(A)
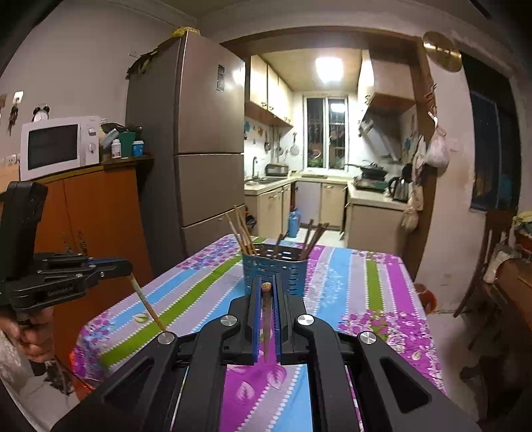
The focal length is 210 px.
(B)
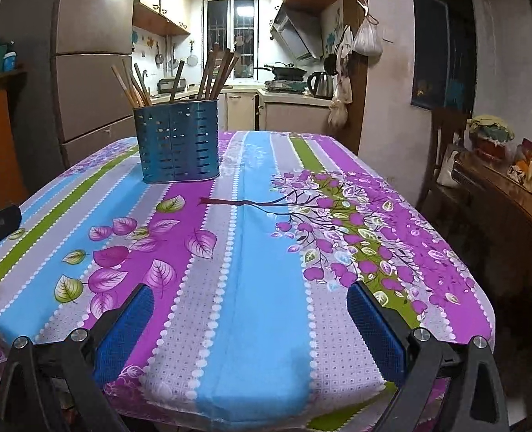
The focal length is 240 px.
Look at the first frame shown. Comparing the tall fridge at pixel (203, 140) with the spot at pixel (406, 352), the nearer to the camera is the spot at pixel (406, 352).
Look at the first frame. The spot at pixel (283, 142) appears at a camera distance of 11 ft.
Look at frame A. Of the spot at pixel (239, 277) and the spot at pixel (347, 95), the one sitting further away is the spot at pixel (347, 95).
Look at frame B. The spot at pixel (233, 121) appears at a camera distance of 10 ft.
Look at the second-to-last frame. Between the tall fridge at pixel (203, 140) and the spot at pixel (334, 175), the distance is 9 ft.
